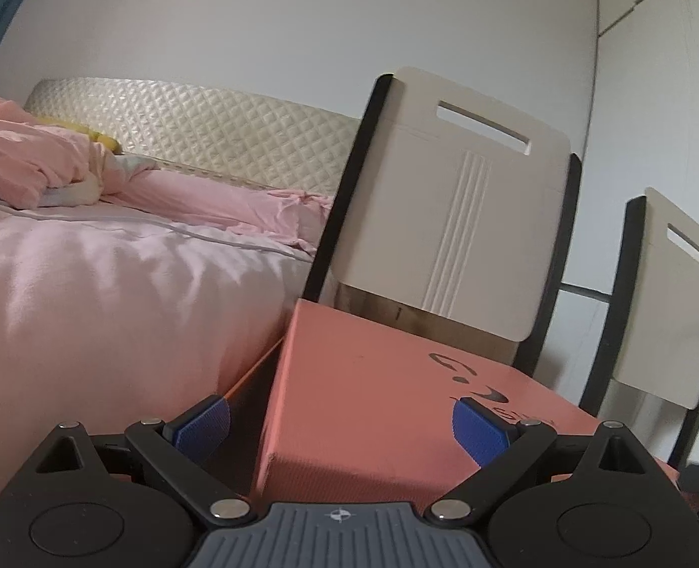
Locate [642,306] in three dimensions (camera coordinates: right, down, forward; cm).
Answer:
(46.3, 2.5, 46.1)

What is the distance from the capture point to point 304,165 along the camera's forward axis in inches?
47.70

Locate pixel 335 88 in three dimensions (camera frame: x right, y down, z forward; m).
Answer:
(-0.049, -0.737, 1.285)

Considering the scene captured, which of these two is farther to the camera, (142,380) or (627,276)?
(627,276)

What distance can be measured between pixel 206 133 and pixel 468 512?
139.1 cm

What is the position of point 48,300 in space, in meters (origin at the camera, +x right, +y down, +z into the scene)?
(-0.132, 0.004, 0.127)

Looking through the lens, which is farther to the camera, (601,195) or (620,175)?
(601,195)

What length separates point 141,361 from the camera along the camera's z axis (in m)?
0.16

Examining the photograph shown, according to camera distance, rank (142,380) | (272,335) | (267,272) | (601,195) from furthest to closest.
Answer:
(601,195), (267,272), (272,335), (142,380)

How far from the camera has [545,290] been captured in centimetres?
47.4

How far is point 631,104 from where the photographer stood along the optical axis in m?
0.97

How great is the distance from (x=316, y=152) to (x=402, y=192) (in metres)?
0.83

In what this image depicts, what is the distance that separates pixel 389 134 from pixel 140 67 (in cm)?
147.1

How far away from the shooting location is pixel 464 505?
59mm

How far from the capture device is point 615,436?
77 mm

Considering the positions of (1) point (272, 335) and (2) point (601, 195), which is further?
(2) point (601, 195)

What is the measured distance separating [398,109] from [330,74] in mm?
993

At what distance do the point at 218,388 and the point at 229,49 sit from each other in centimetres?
153.7

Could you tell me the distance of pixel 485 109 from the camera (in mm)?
479

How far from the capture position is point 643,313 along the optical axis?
460 millimetres

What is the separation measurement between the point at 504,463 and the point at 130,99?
1.67m

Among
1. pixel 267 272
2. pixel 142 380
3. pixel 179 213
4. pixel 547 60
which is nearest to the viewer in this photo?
pixel 142 380

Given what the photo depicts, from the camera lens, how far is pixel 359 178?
471mm
